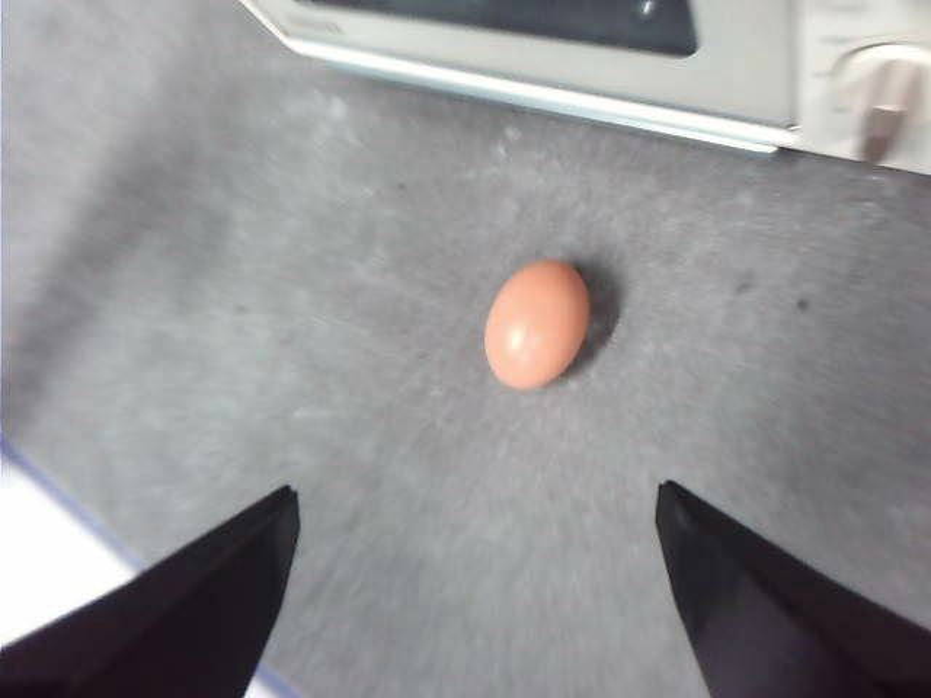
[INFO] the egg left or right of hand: Right.
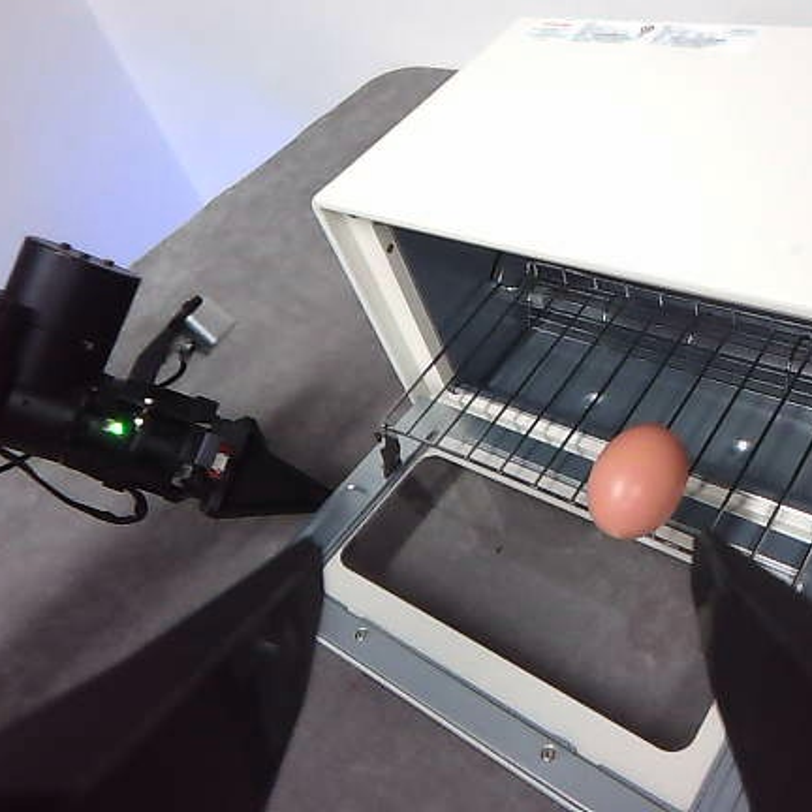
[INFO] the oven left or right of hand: Right.
